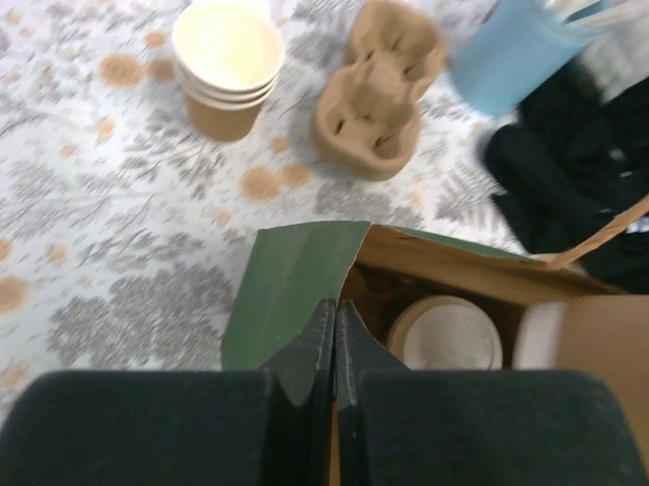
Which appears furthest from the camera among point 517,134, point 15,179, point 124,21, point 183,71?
point 517,134

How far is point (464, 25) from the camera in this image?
619 millimetres

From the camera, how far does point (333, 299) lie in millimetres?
144

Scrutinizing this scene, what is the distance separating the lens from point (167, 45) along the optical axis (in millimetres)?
479

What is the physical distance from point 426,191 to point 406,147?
9.3cm

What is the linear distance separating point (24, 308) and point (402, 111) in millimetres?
394

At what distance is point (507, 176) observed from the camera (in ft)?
1.726

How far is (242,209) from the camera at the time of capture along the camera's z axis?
1.462 ft

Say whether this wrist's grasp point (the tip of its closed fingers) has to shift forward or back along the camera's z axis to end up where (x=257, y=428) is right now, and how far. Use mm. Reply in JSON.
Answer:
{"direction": "back", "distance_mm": 116}

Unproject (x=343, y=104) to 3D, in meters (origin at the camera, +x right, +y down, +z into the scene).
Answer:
(0.020, -0.147, 0.463)

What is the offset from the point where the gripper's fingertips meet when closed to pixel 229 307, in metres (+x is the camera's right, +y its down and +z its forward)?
(-0.093, 0.040, 0.263)

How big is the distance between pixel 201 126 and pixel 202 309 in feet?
0.574

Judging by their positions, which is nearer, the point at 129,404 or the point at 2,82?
the point at 129,404

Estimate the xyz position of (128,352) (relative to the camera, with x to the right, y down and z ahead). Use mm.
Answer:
(-168, 94, 379)

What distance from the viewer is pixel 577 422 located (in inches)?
1.21

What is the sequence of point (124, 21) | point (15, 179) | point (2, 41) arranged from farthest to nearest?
point (124, 21), point (2, 41), point (15, 179)

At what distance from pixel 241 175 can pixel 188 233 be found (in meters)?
0.082

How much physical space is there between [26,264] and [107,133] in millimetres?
143

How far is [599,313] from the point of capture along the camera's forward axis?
0.471ft

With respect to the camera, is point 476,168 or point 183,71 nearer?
point 183,71

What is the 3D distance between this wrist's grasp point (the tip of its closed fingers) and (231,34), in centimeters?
30.7

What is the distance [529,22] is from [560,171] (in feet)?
0.559

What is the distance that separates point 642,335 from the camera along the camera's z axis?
5.13 inches

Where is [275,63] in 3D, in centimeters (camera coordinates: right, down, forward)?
(-4.1, -15.0, 36.6)

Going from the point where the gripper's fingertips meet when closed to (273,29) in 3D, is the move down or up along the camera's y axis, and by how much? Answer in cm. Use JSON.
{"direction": "up", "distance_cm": 20.2}

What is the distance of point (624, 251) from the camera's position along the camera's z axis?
48.4cm

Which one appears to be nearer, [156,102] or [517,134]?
[156,102]
